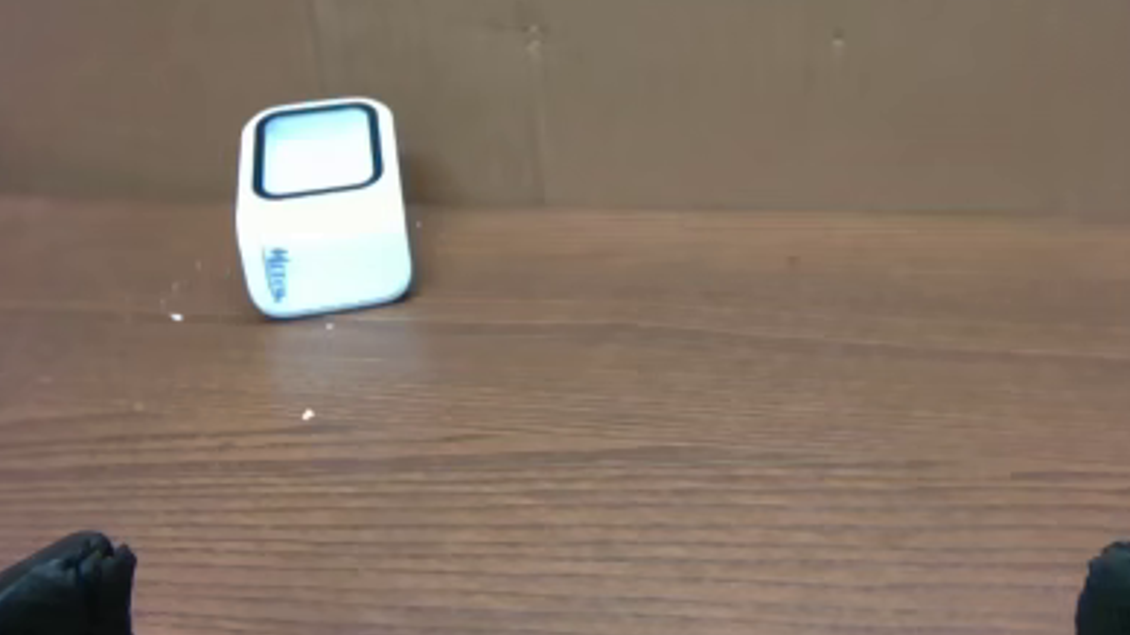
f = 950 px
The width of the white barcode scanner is 8.8 centimetres.
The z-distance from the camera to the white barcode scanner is 50.9 centimetres.
